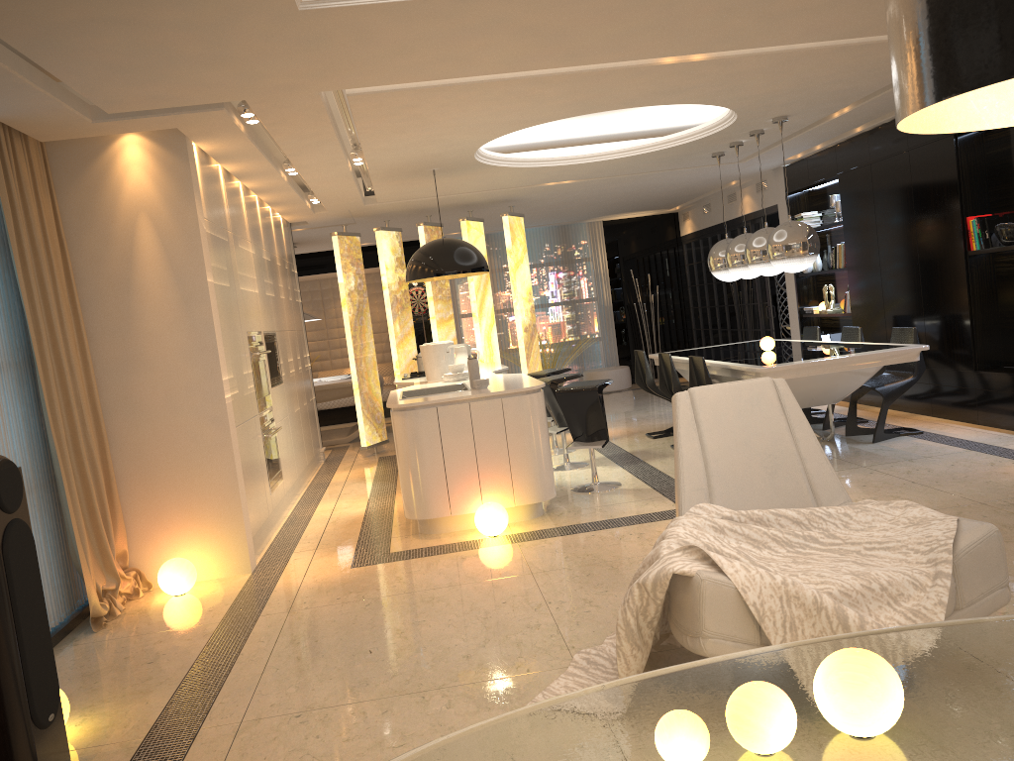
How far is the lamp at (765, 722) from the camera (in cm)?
147.5
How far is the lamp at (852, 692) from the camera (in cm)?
149.0
